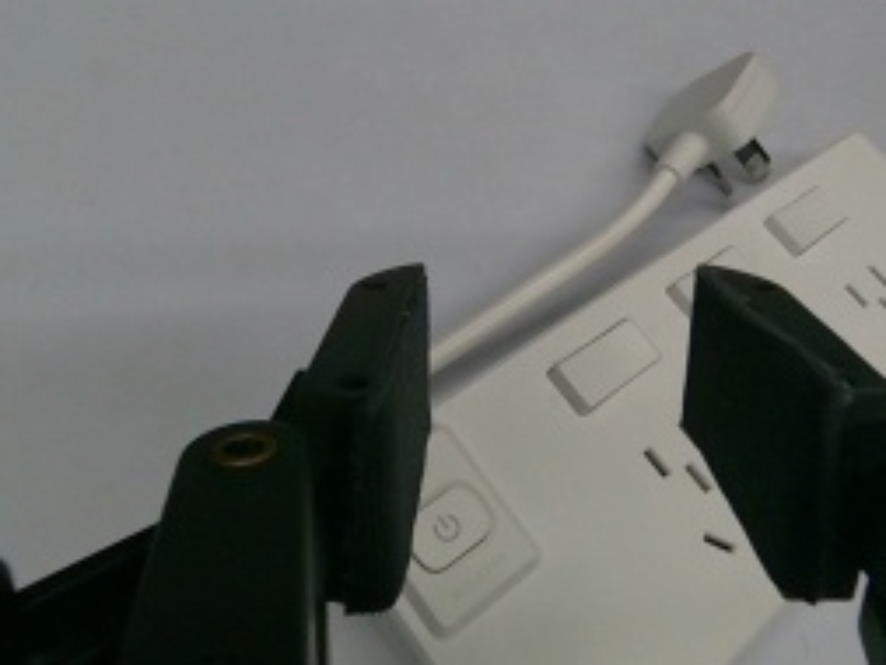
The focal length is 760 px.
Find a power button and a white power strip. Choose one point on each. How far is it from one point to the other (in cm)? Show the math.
Power button: at (453, 523), depth ≈ 16.3 cm
White power strip: at (593, 596), depth ≈ 16.6 cm
Gap across the image ≈ 3.5 cm
Depth gap = 16.6 − 16.3 = 0.3 cm
Distance = √(gap across the image² + depth gap²) = √(3.5² + 0.3²) = 3.5 cm
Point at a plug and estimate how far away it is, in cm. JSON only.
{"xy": [702, 138], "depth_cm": 23.5}
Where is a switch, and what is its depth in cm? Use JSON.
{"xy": [604, 365], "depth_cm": 19.0}
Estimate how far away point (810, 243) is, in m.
0.223
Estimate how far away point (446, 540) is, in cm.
16.2
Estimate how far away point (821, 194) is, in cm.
23.3
